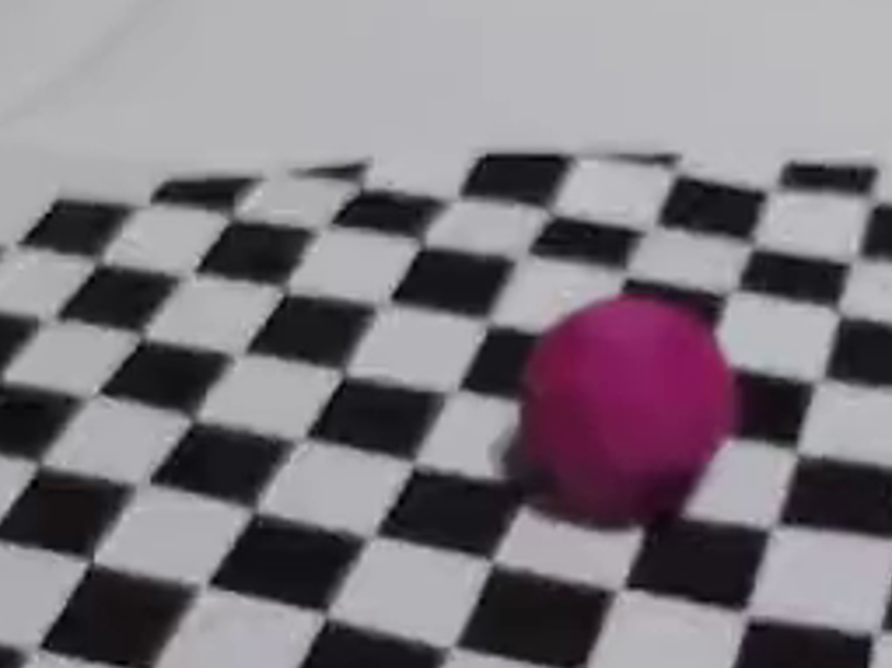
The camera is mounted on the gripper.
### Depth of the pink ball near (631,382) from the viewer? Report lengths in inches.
It's roughly 11.4in from the lens.

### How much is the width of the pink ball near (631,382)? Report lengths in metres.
Just about 0.032m.

